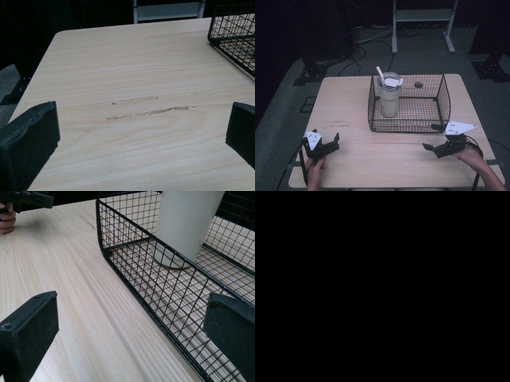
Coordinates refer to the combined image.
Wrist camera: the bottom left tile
Depth estimate for the tumbler at column 186, row 223, please.
Approx. 248 millimetres.

Estimate depth: the spot at pixel column 85, row 328.
Approx. 214 millimetres.

Estimate the depth separation of the spot at pixel column 47, row 224 relative to the spot at pixel column 28, row 285.
Approx. 162 millimetres.

I'd like the distance from the camera to the spot at pixel column 68, row 263.
Approx. 308 millimetres.

The spot at pixel column 177, row 372 farther than the spot at pixel column 25, row 352 by?
Approx. 124 millimetres.

depth from camera for the spot at pixel column 153, row 341
Approx. 210 millimetres.

